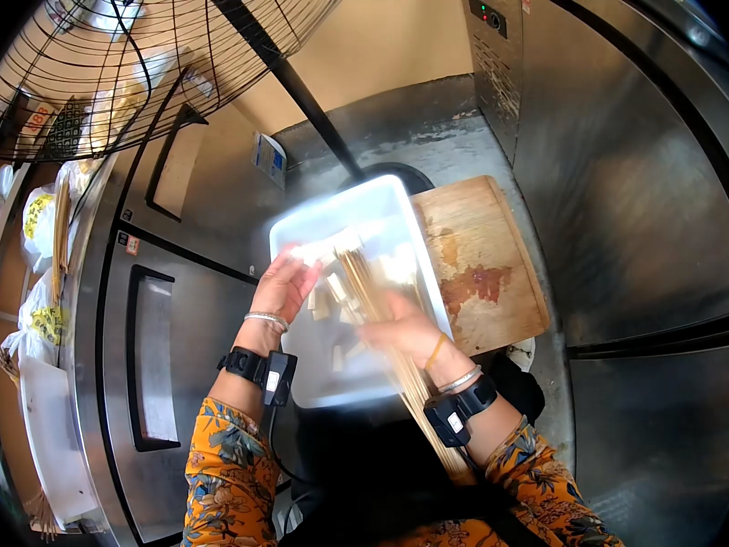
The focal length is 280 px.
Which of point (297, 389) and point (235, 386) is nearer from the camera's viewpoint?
point (235, 386)

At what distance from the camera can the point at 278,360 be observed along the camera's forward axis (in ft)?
1.036

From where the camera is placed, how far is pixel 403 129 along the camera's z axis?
1.057m

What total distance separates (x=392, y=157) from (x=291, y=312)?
90.0cm

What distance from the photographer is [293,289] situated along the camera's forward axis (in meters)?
0.419

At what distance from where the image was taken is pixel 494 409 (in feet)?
0.923

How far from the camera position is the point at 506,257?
0.472m

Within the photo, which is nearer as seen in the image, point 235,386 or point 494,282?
point 235,386

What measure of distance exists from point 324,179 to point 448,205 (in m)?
0.745

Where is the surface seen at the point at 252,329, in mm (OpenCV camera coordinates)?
(-145, 72, 338)

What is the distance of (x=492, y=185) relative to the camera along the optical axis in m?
0.519

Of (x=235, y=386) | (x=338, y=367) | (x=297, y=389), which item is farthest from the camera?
(x=338, y=367)

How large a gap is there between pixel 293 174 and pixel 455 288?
0.982 m

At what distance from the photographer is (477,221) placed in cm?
51.2

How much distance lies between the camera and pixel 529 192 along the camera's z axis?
0.680 meters

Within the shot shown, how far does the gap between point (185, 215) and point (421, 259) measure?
0.487 metres

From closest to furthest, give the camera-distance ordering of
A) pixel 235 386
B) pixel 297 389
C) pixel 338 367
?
1. pixel 235 386
2. pixel 297 389
3. pixel 338 367

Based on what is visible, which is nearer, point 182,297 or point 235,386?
point 235,386

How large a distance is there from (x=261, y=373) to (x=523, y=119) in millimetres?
770

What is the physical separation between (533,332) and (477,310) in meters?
0.114

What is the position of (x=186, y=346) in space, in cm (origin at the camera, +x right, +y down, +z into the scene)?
(-35.0, 14.1, 45.5)

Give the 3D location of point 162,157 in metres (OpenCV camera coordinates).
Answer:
(-0.417, -0.242, 0.431)

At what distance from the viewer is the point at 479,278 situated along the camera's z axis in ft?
1.578
